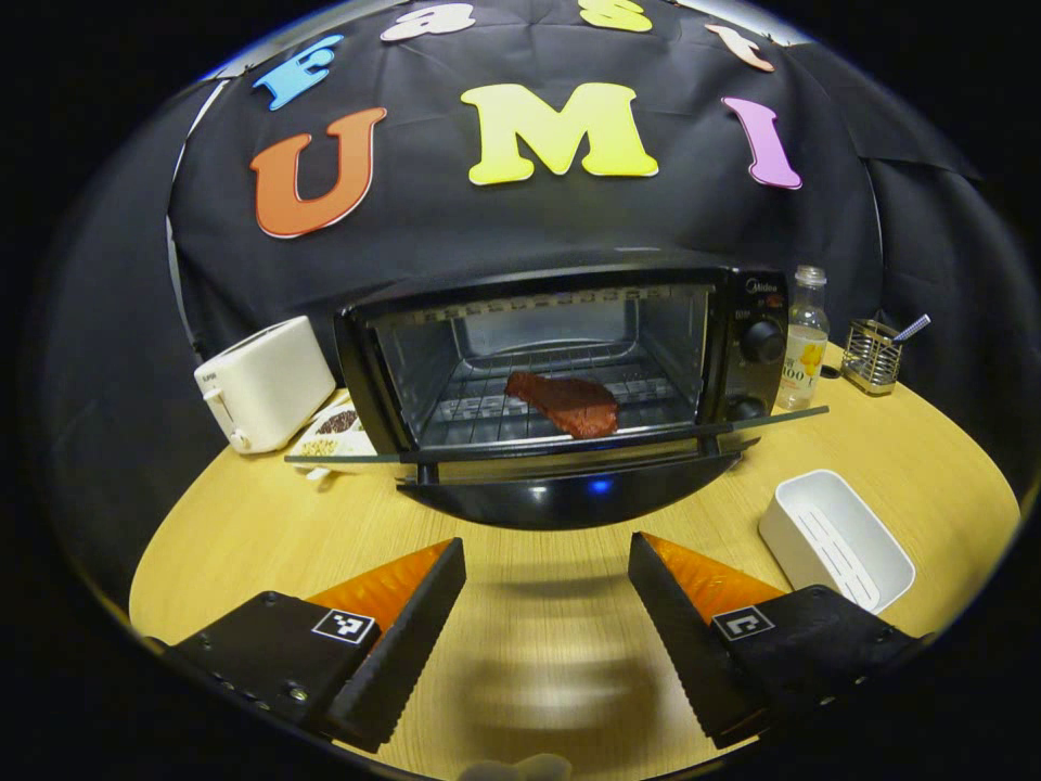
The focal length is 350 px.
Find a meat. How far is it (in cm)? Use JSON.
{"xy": [575, 402], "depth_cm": 29.0}
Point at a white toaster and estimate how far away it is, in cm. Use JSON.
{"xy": [266, 383], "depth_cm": 34.2}
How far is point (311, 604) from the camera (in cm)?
6.6
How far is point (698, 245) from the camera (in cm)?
53.3
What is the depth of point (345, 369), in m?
0.225
